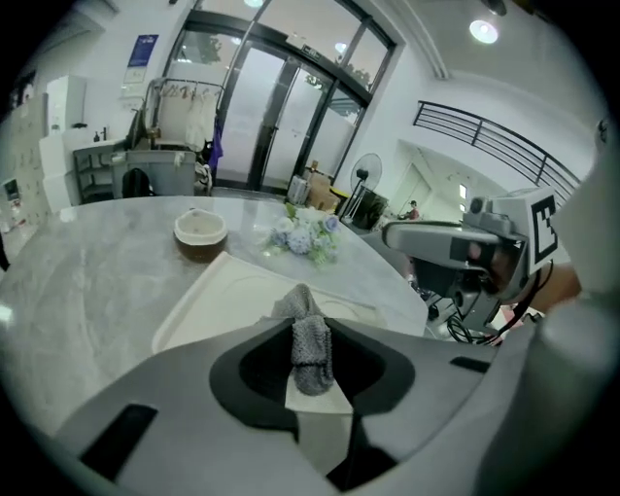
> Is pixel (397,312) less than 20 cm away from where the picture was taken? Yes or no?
no
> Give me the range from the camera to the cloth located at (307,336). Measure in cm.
9.4 cm
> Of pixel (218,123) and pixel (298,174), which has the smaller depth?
pixel (218,123)
